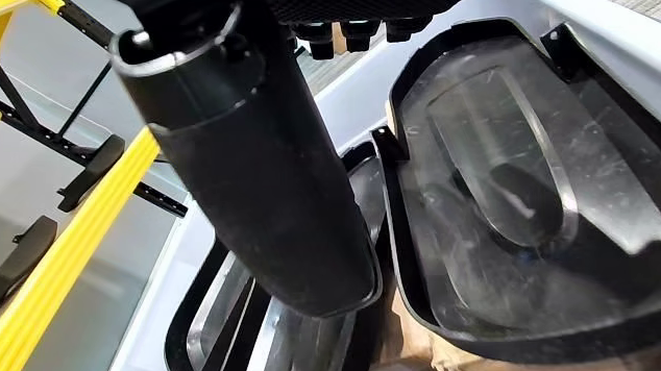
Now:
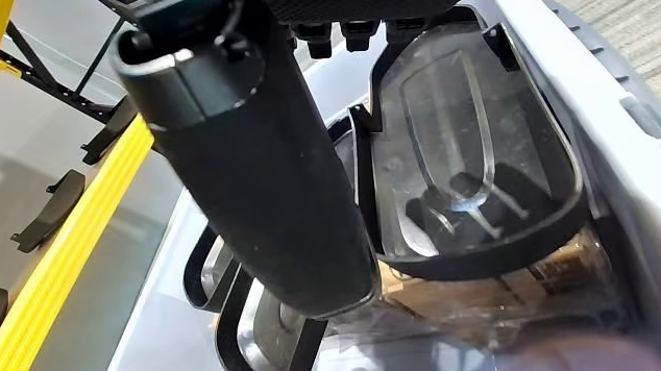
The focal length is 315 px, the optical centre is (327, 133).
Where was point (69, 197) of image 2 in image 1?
[37, 247]
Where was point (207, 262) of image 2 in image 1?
[195, 323]
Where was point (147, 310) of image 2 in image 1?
out of view
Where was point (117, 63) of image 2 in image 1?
on the gripper
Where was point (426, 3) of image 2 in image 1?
on the gripper
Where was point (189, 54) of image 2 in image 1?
moved
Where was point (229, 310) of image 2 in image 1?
out of view
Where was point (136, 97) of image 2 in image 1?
on the gripper
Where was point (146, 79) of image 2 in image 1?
on the gripper
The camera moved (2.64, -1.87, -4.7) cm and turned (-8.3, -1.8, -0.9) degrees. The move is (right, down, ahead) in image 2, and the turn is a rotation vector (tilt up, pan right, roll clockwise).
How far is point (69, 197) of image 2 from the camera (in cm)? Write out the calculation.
Match in image 1: (37, 247)
Lens distortion: small
Without the rotation = (37, 247) rotated by (8.3, 1.8, 0.9) degrees = (64, 191)
Disparity in y = 191 − 197 = -6 px, too small to triangulate
Depth ≈ 64.3 cm
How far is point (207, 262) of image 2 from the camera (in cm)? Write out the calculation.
Match in image 1: (195, 323)
Lens distortion: small
Without the rotation = (195, 323) rotated by (8.3, 1.8, 0.9) degrees = (213, 262)
Disparity in x = 213 − 207 = 6 px, too small to triangulate
Depth ≈ 48.9 cm
